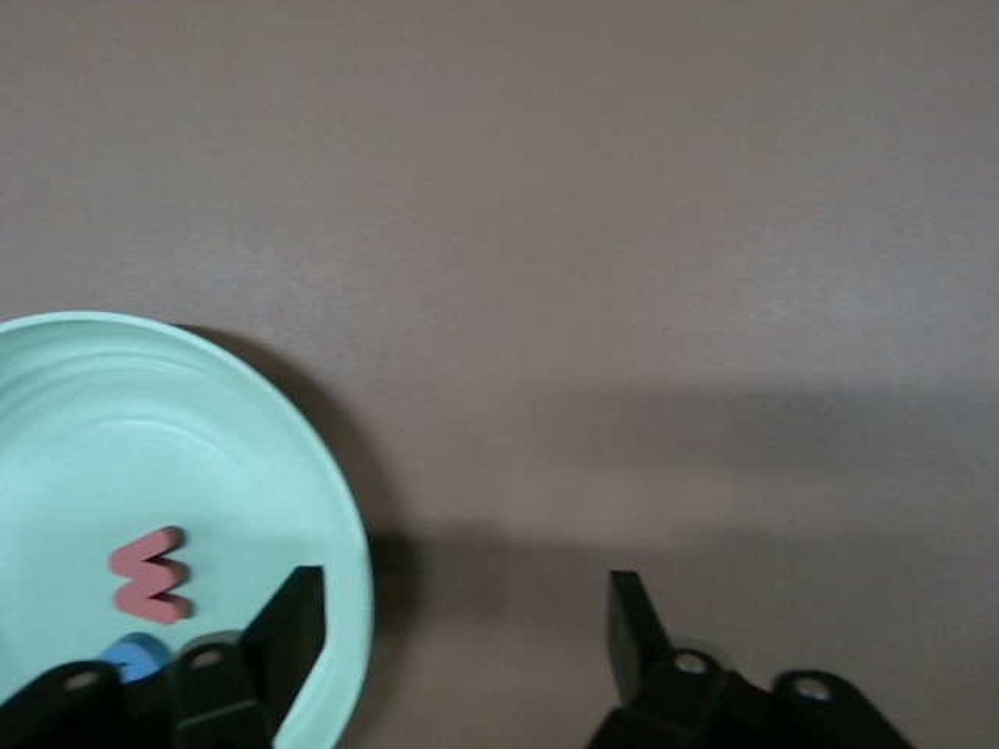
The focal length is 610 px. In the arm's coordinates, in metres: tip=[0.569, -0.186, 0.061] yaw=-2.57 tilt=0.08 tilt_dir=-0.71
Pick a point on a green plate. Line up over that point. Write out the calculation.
Green plate: at (141, 429)
Spot straight below the gripper: (481, 543)
Gap right in the image ≈ -0.129 m
Gap up in the image ≈ 0.045 m
Image right, in the arm's axes = (cos(yaw), sin(yaw)) = (cos(-2.57), sin(-2.57)) = (-0.841, -0.541)
Image up, in the arm's axes = (-sin(yaw), cos(yaw)) = (0.541, -0.841)
Move = gap right · image right + gap up · image up = -0.129 · (-0.841, -0.541) + 0.045 · (0.541, -0.841) = (0.133, 0.032) m
New position = tip + move = (0.569, -0.186) + (0.133, 0.032) = (0.702, -0.154) m
Length of the move = √(0.133² + 0.032²) = 0.137 m
Lined up already (within 0.02 m)? 0.137 ≥ 0.02, so no
